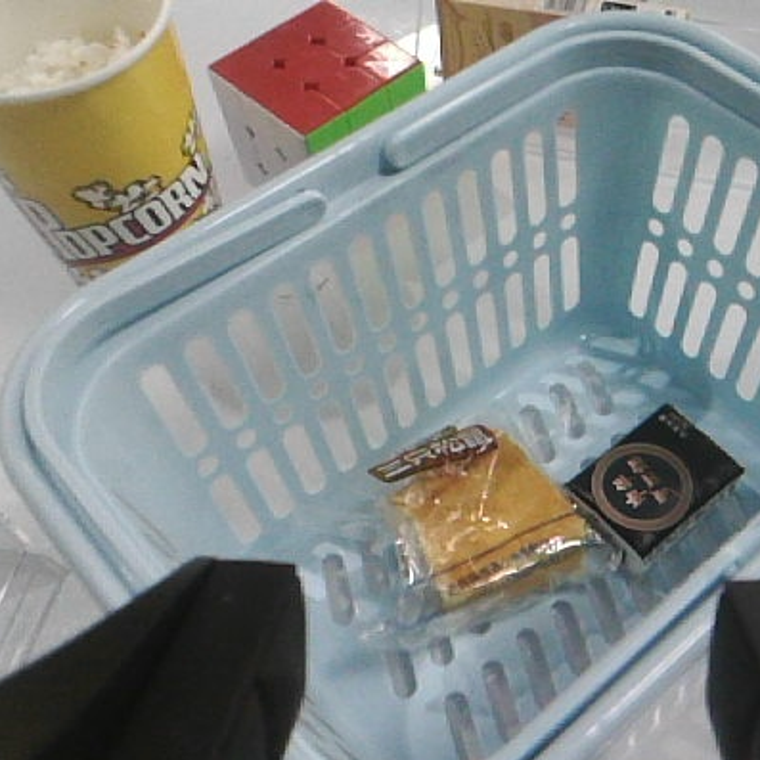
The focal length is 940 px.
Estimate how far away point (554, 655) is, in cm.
43.0
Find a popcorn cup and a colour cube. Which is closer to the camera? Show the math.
Popcorn cup: at (66, 90), depth ~ 39.9 cm
Colour cube: at (316, 77), depth ~ 52.3 cm
Depths: 39.9 < 52.3
Closer to the camera: popcorn cup
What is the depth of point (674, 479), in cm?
45.3
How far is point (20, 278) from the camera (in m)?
0.577
